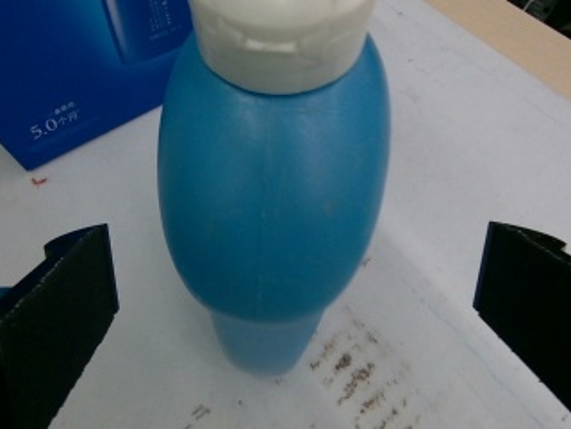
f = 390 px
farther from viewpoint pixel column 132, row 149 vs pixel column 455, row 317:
Pixel column 132, row 149.
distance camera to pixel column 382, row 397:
20.8 cm.
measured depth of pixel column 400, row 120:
29.5 cm.
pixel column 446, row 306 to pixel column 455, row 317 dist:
0.7 cm.
